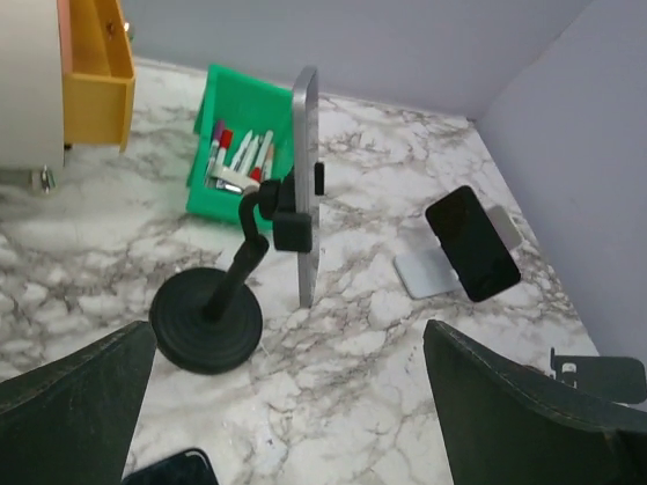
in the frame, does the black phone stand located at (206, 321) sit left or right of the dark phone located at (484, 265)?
Left

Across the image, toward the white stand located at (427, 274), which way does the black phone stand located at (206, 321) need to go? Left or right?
Right

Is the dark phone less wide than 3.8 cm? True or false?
False

